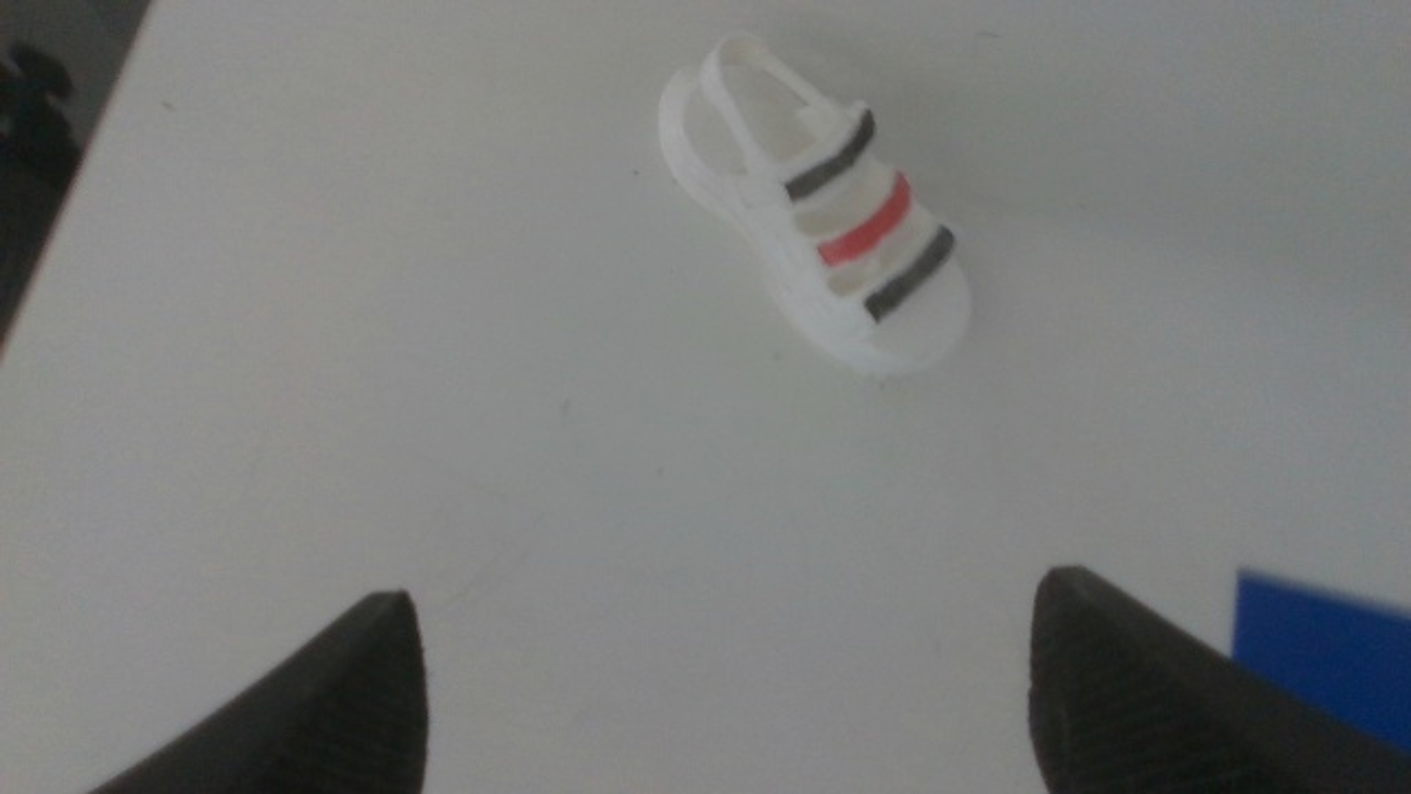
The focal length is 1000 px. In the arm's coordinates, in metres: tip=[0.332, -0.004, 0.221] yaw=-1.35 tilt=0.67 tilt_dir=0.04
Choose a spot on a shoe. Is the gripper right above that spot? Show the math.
Shoe: at (821, 204)
Spot straight below the gripper: (647, 668)
Gap right in the picture: about 0.055 m
Gap up in the picture: about 0.137 m
Picture right, in the arm's axes = (cos(yaw), sin(yaw)) = (cos(-1.35), sin(-1.35)) = (0.219, -0.976)
Picture up, in the arm's axes = (-sin(yaw), cos(yaw)) = (0.976, 0.219)
Move = gap right * picture right + gap up * picture up = 0.055 * (0.219, -0.976) + 0.137 * (0.976, 0.219) = (0.146, -0.024) m
Target = tip + move = (0.332, -0.004) + (0.146, -0.024) = (0.478, -0.028) m
Length of the move = sqrt(0.146^2 + (-0.024)^2) = 0.148 m
Lined up (within 0.02 m)? 0.148 >= 0.02, so no
